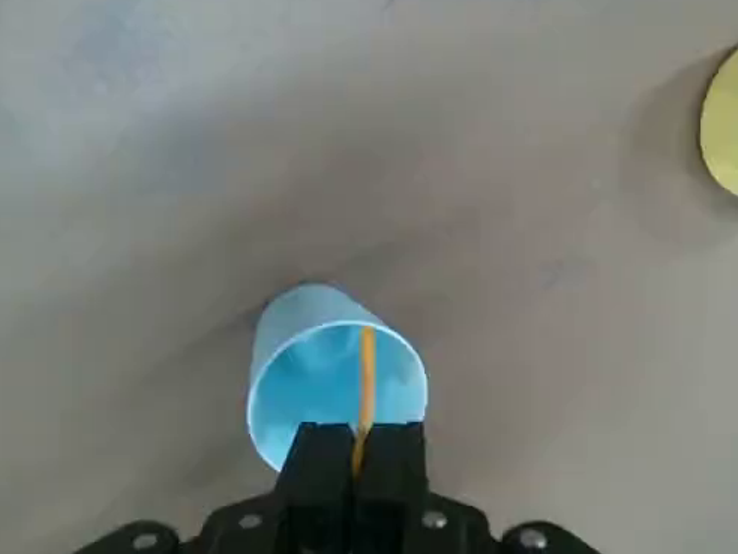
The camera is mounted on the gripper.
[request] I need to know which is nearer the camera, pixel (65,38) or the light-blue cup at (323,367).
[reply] Pixel (65,38).
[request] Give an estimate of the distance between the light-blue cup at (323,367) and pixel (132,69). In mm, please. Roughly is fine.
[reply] 173 millimetres.
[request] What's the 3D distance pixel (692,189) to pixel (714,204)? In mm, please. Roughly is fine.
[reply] 22 millimetres.
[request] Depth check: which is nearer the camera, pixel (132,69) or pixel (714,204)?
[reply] Pixel (132,69).
